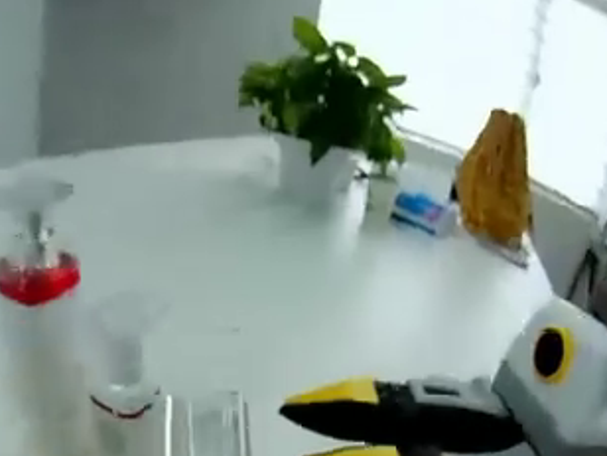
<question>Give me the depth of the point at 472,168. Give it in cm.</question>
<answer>111.9cm</answer>
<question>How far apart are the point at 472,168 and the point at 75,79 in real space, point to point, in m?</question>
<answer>3.073m</answer>
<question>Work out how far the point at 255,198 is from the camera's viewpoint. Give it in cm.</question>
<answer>87.0cm</answer>
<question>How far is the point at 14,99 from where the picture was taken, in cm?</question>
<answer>209.4cm</answer>
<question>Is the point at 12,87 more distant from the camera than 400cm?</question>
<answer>Nope</answer>
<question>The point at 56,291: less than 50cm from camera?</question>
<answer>Yep</answer>
